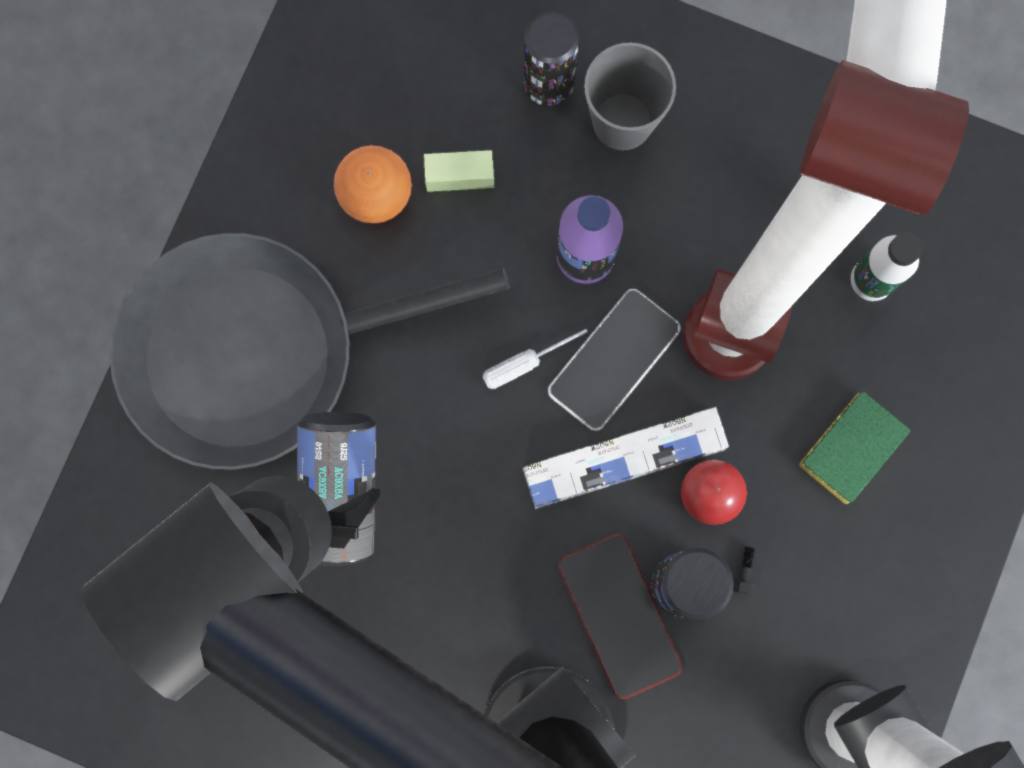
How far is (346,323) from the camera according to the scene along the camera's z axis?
1.518m

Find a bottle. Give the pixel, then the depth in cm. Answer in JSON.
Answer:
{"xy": [886, 266], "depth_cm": 145.7}

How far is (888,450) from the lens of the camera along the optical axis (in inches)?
59.74

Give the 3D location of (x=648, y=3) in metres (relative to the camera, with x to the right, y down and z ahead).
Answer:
(0.145, -0.405, 1.613)

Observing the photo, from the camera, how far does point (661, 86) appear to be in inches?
60.08

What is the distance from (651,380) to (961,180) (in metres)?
0.389

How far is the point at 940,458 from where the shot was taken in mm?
1542

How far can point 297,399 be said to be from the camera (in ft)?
5.081

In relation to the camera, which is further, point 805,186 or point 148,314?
point 148,314

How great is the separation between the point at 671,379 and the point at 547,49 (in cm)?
35.6

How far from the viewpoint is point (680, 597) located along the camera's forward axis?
1.402 metres

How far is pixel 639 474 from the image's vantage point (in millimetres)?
1505

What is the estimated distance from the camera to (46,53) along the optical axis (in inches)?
100.43

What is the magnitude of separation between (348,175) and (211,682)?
0.525 metres

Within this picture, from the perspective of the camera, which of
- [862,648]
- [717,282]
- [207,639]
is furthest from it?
[862,648]

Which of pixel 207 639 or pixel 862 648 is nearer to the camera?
pixel 207 639

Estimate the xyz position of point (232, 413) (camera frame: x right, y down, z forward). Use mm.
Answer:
(-285, 30, 1547)

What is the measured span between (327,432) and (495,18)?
57.1cm
